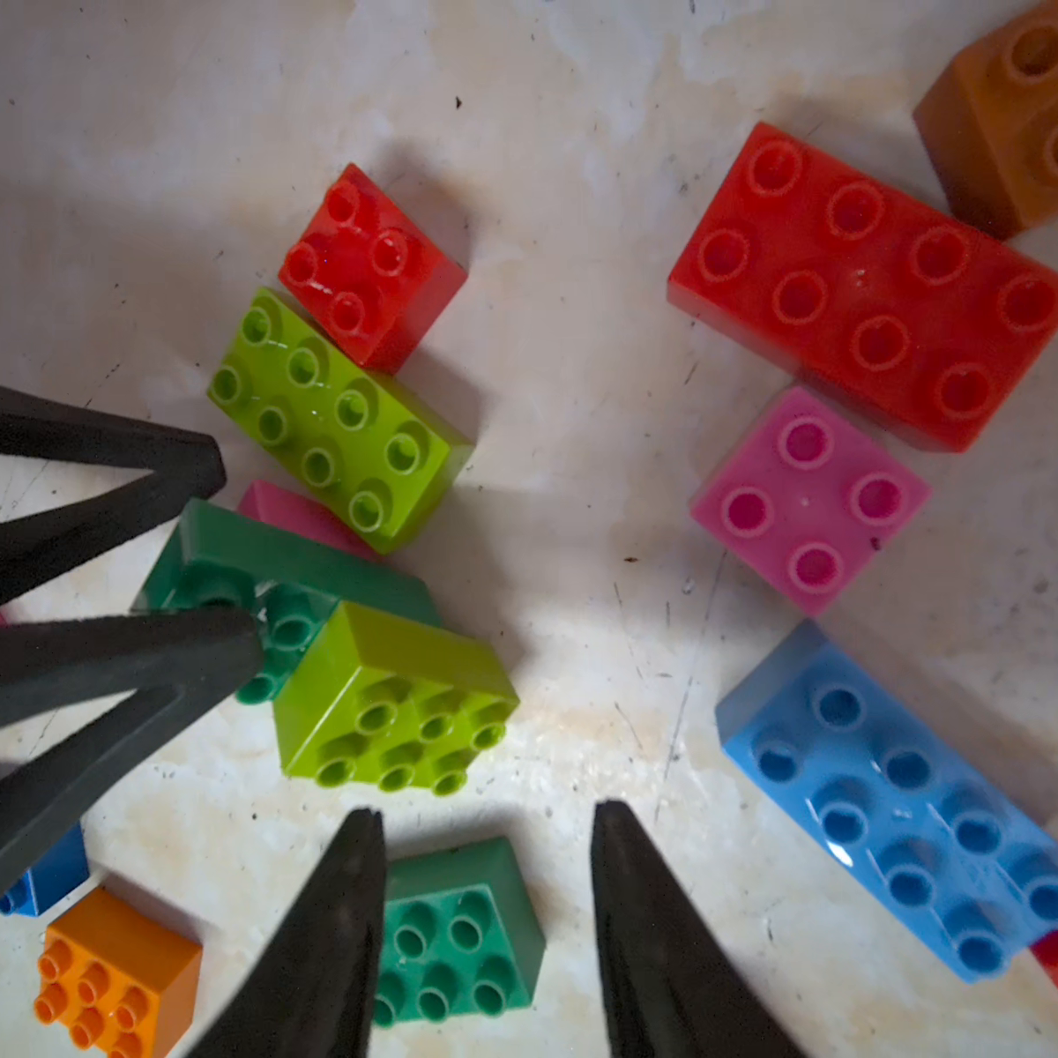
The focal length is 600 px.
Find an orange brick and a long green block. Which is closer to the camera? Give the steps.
Orange brick: at (119, 972), depth ~ 19.0 cm
Long green block: at (378, 457), depth ~ 14.4 cm
Compare the depths: 14.4 < 19.0
Closer: long green block
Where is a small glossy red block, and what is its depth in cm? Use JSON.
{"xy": [890, 302], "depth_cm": 11.1}
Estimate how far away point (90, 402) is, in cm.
19.4
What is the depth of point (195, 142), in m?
0.17
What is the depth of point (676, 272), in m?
0.12
